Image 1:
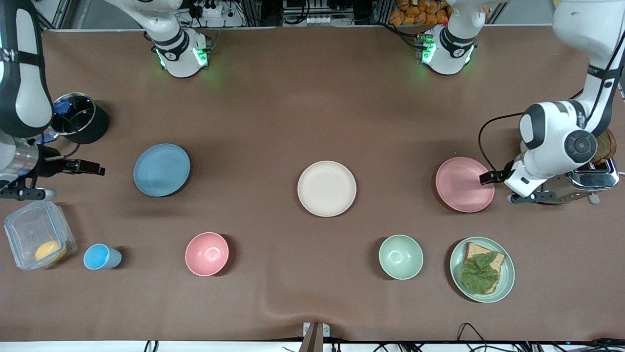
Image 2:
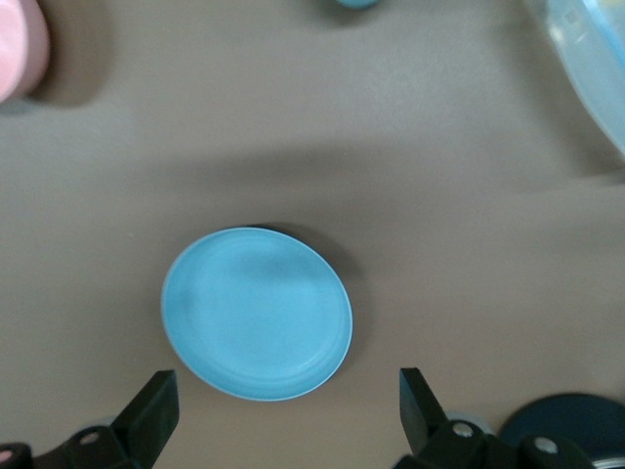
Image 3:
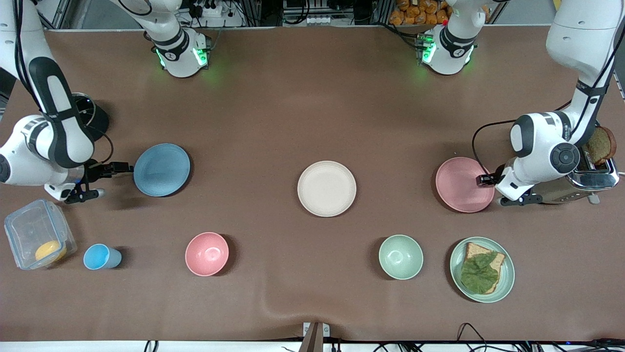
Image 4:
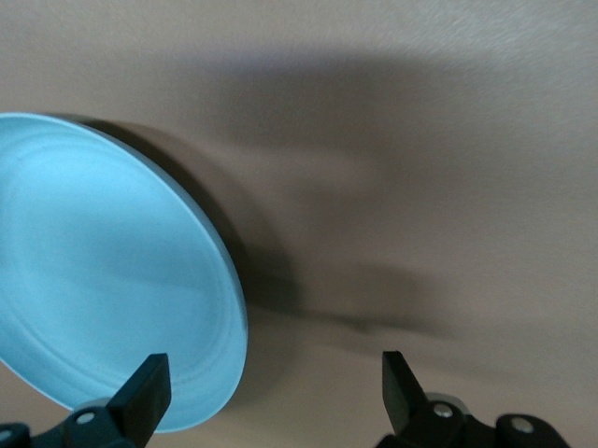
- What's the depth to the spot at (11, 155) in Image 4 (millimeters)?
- 197 mm
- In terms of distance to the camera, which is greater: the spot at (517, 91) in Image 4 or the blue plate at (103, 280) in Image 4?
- the blue plate at (103, 280) in Image 4
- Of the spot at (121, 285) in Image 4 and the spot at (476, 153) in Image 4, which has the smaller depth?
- the spot at (476, 153) in Image 4
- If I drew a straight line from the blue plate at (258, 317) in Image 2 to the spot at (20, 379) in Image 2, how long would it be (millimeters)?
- 339 mm
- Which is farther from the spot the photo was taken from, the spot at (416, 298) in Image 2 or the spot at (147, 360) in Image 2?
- the spot at (147, 360) in Image 2
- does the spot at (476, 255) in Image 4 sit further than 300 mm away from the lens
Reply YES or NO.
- NO
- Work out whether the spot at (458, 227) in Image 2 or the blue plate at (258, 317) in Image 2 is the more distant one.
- the blue plate at (258, 317) in Image 2
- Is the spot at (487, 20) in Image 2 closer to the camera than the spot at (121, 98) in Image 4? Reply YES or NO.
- NO
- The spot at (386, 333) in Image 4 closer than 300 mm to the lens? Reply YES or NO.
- YES
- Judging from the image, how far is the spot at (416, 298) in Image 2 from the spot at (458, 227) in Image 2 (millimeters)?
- 84 mm
